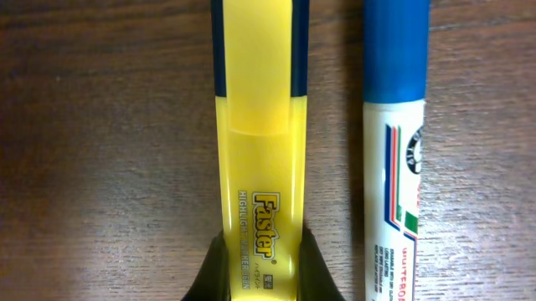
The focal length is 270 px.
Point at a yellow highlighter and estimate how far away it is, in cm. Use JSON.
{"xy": [261, 26], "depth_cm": 6.2}
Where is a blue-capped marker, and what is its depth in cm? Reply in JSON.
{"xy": [395, 17], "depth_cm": 6.2}
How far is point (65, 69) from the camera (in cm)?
8.4
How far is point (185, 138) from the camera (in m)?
0.089
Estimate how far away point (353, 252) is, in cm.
9.9
